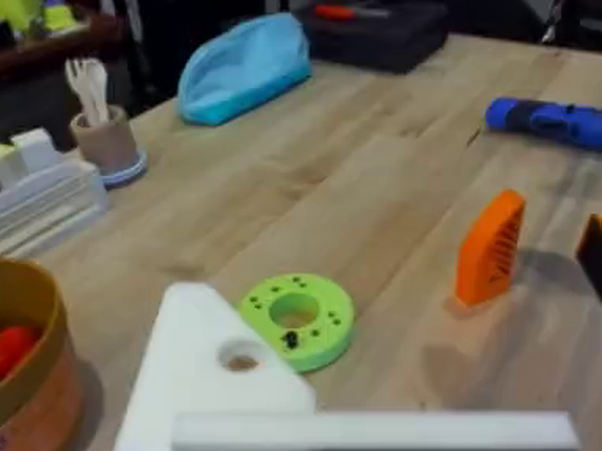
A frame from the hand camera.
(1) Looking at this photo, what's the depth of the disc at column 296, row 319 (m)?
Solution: 0.444
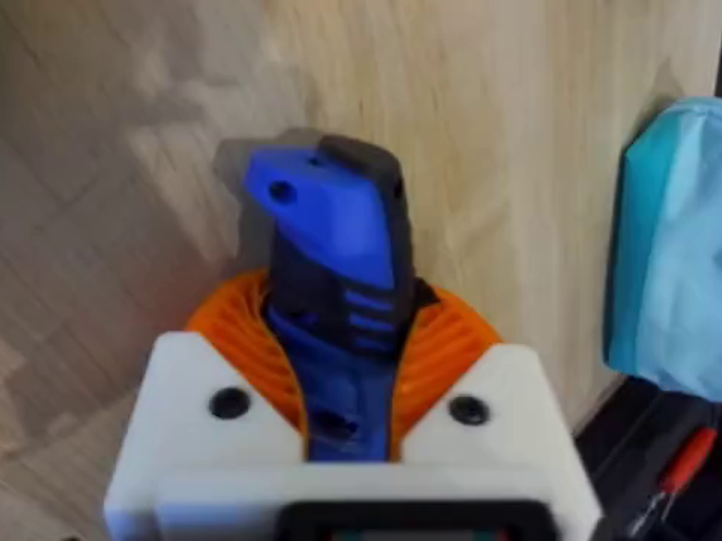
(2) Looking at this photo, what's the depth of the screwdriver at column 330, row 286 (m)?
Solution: 0.162
